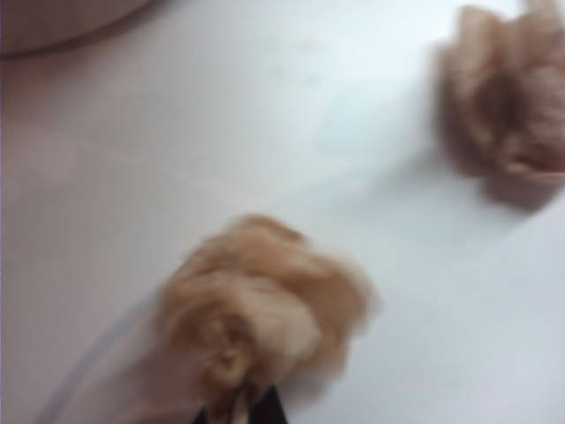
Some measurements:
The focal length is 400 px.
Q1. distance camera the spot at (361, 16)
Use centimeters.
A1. The depth is 16.2 cm.

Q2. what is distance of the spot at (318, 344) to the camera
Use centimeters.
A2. About 11.2 cm from the camera.

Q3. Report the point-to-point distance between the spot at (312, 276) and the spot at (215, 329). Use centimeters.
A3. About 2.9 cm, straight-line.

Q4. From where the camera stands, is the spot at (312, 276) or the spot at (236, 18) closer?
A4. The nearer one is the spot at (312, 276).

